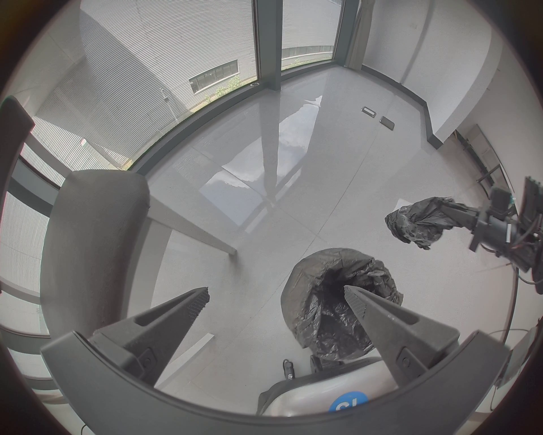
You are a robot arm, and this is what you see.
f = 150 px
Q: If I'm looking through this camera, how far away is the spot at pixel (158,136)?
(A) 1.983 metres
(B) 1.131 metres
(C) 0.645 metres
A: C
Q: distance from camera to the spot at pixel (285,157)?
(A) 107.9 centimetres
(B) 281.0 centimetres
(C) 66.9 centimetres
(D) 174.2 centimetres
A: C
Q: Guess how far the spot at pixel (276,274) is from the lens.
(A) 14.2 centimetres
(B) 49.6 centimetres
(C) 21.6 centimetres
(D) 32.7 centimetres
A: B
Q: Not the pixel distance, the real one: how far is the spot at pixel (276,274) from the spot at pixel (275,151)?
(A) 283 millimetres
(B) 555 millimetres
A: B
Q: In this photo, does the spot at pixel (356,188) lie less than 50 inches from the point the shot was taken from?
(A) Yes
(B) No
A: A
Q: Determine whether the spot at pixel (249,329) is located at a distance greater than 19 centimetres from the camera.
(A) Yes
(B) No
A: A
